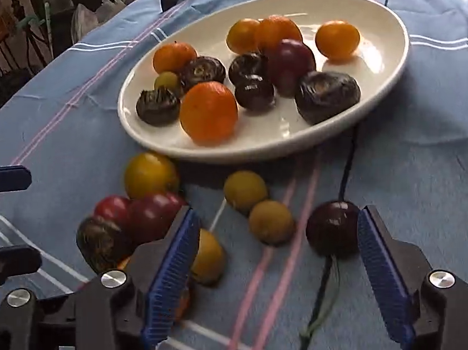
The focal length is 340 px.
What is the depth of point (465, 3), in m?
0.36
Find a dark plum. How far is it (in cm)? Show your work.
Location: (334, 227)
Opposite edges: (330, 257), (333, 200)
Apparent size = sqrt((333 - 330)^2 + (257 - 200)^2) = 57 px
Actual size ≈ 2.8 cm
Distance = focal length * actual size / apparent size = 340 * 2.8 / 57 = 16.7 cm
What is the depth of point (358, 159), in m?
0.21
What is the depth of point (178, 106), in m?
0.28
